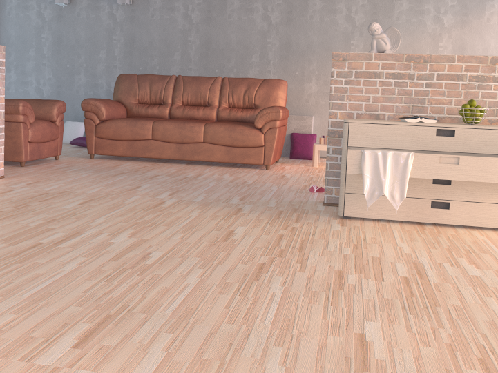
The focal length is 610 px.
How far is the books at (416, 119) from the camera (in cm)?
380.5
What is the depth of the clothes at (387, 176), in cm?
350.9
